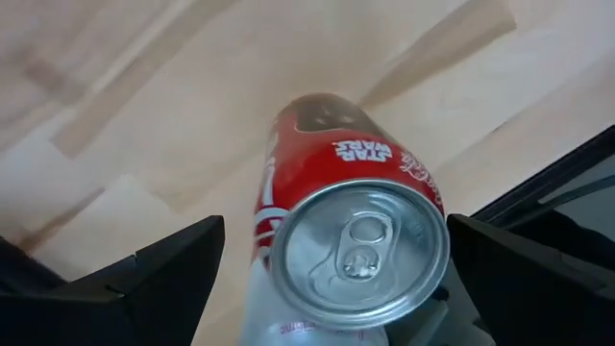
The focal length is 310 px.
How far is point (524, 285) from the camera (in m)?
0.073
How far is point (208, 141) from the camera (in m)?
0.199
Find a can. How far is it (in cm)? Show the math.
Pixel: (351, 234)
Edges: (278, 291), (403, 148)
Size in the image = sqrt((403 - 278)^2 + (291 - 148)^2) = 190 px
Actual size ≈ 6.0 cm
Depth = focal length * actual size / size in the image = 310 * 6.0 / 190 = 9.8 cm
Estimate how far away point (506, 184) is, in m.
0.230
